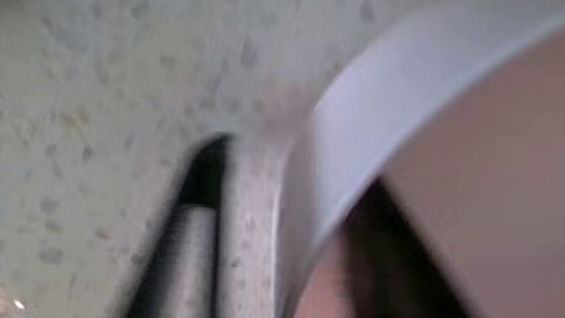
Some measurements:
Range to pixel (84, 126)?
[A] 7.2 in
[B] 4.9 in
B
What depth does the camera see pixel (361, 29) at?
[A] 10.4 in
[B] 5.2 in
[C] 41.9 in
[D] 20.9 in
B
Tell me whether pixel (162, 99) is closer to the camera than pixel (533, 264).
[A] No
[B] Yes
B
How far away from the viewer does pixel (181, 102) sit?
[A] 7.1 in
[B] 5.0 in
B
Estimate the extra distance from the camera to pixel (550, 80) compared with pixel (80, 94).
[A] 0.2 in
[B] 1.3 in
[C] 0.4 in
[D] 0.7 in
B
